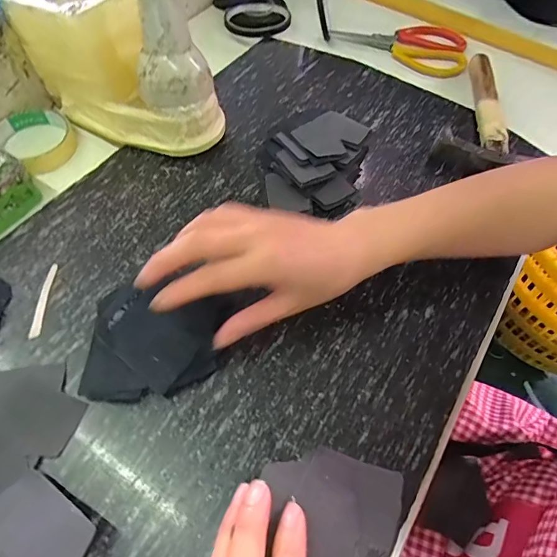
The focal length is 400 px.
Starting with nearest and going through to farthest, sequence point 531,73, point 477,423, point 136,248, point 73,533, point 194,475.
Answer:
point 73,533, point 194,475, point 136,248, point 477,423, point 531,73

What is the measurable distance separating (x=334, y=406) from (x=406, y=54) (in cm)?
48.8

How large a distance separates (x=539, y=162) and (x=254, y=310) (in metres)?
0.257

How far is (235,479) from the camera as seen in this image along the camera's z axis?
0.888ft

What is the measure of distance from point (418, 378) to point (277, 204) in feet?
0.645

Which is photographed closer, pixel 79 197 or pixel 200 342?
pixel 200 342

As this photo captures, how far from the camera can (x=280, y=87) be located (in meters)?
0.474

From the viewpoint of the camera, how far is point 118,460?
274 mm

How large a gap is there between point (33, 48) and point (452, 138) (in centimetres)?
42.4

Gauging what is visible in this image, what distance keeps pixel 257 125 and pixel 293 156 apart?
0.087 m

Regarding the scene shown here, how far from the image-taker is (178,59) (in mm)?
355

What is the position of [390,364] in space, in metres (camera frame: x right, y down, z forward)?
(0.088, 0.068, 0.317)

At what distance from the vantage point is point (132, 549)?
24.9 centimetres

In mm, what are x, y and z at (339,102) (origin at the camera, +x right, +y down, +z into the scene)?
(70, -203, 462)

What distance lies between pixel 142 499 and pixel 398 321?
23.2 cm

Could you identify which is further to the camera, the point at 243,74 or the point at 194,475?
the point at 243,74

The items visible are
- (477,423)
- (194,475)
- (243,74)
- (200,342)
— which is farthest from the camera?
(243,74)

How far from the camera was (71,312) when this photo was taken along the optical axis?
32.6 centimetres

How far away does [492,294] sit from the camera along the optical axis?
1.151 feet

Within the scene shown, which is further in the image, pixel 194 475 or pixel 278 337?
pixel 278 337

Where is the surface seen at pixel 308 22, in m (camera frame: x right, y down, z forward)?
(0.044, -0.383, 0.599)

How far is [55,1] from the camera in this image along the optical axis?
34.8 centimetres

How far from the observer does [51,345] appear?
1.022 feet
